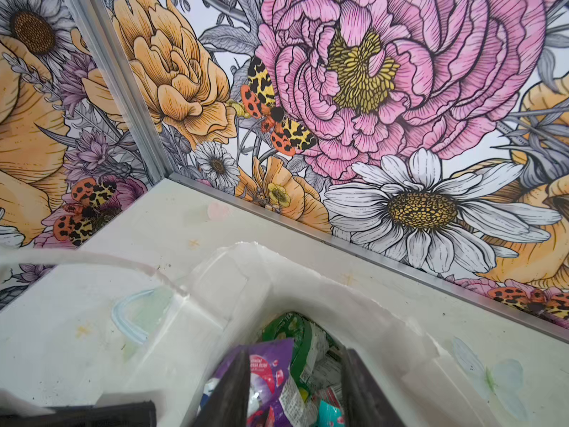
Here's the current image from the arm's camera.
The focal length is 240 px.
<question>Tell me which of the spot at pixel 552,144 and the dark purple snack packet @ 271,369 sits nearer to the lens.</question>
<answer>the dark purple snack packet @ 271,369</answer>
<question>Tell me which of the spot at pixel 107,23 and the spot at pixel 350,402 sits nearer to the lens.</question>
<answer>the spot at pixel 350,402</answer>
<question>Tell me which of the spot at pixel 201,31 and the spot at pixel 270,253 sits nearer to the lens.</question>
<answer>the spot at pixel 270,253</answer>
